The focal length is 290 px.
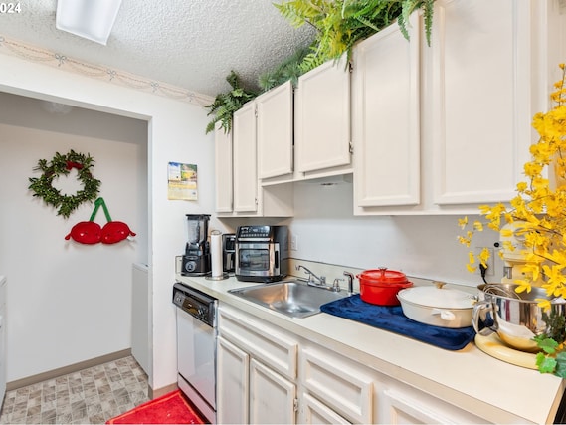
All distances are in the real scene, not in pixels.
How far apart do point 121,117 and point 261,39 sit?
1886mm

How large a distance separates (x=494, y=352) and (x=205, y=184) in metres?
2.21

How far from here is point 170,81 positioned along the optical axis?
2270mm

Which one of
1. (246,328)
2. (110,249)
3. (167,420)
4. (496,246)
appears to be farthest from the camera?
(110,249)

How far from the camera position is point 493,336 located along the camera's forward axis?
951 millimetres

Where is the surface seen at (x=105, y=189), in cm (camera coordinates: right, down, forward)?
(-168, -22, 283)

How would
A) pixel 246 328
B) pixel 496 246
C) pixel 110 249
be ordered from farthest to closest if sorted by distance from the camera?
pixel 110 249, pixel 246 328, pixel 496 246

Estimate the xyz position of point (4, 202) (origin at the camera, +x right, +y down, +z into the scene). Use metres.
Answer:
(-2.22, -0.08, 2.41)

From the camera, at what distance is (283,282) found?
204 cm

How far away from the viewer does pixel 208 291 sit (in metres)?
1.89

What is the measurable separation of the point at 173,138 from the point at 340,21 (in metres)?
1.59

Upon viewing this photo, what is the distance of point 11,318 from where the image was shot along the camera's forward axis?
2.43 m

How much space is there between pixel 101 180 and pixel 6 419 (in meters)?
1.88

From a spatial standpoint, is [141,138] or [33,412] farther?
[141,138]

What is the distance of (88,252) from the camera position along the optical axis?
274 centimetres

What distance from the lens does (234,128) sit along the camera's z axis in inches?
87.6

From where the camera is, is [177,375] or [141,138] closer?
[177,375]

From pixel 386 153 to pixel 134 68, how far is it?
1875 millimetres

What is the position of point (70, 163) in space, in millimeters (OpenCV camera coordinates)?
(-1871, -431, 2630)

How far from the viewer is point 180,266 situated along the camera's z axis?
93.8 inches

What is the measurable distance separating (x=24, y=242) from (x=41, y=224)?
0.18 meters

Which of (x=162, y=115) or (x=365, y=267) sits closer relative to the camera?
(x=365, y=267)

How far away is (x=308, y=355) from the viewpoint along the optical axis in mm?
1177
